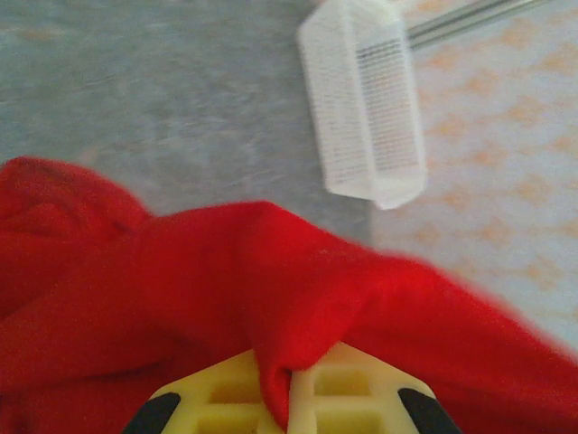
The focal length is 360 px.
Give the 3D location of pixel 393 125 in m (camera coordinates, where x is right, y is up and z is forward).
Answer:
(0.218, 0.186, 0.712)

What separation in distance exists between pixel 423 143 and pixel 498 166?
0.150 metres

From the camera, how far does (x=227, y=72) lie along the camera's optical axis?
44.5 cm

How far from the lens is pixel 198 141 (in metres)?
0.401

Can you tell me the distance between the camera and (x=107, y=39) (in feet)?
1.073

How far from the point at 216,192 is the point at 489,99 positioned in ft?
1.841

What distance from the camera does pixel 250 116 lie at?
0.472 metres

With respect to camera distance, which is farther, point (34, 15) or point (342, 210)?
point (342, 210)

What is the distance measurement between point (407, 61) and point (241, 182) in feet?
1.487

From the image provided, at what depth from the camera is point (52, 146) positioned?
284mm

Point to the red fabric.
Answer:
(226, 280)

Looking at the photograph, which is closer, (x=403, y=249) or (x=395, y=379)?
(x=395, y=379)

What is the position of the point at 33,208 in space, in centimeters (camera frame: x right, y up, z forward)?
(-18.0, 0.7, 25.3)

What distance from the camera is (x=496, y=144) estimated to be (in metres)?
0.654

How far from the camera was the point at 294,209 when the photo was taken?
533 mm

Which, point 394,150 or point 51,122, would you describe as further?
point 394,150

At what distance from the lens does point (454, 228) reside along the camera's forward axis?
0.694 meters

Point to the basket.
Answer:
[366, 99]

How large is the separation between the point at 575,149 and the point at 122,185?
68.7cm
